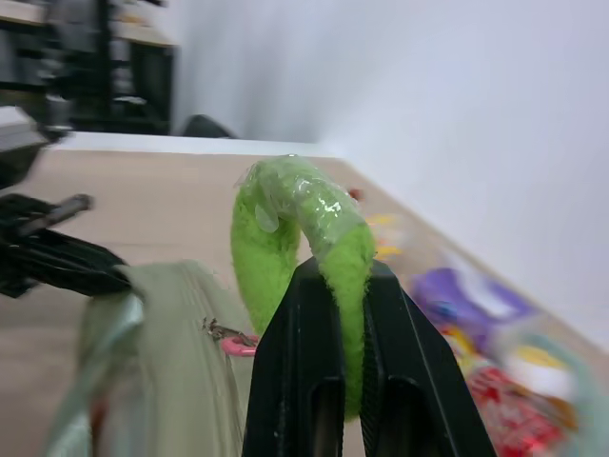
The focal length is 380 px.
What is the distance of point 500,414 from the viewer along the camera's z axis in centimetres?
34.5

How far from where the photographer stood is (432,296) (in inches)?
18.36

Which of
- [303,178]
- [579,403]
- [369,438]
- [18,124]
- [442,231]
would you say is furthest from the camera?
[442,231]

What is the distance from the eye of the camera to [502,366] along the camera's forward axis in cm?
38.4

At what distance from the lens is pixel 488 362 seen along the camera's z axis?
38.1 centimetres

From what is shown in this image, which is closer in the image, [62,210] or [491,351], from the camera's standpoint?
[62,210]

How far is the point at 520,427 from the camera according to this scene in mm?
332

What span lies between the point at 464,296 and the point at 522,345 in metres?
0.078

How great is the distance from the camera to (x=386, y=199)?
83.6cm

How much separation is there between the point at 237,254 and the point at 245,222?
13 millimetres

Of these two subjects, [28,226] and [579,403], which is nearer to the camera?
[28,226]

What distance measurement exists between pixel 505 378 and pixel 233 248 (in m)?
0.350

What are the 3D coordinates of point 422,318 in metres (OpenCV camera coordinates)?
(0.022, 0.016, 0.067)

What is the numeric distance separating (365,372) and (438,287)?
1.438ft

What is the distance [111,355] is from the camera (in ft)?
0.753

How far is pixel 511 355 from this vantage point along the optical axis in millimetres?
398

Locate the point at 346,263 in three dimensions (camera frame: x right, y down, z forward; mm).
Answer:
(9, 6, 72)

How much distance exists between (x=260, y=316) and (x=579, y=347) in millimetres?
592

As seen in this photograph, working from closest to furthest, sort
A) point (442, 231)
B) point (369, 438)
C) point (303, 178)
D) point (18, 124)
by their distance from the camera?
point (369, 438), point (303, 178), point (18, 124), point (442, 231)

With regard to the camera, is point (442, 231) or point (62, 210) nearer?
point (62, 210)

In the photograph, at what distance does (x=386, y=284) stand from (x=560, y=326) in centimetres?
63.6

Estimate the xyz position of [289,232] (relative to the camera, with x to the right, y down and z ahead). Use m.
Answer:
(-0.003, 0.001, 0.120)

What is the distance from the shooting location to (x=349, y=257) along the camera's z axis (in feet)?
0.237
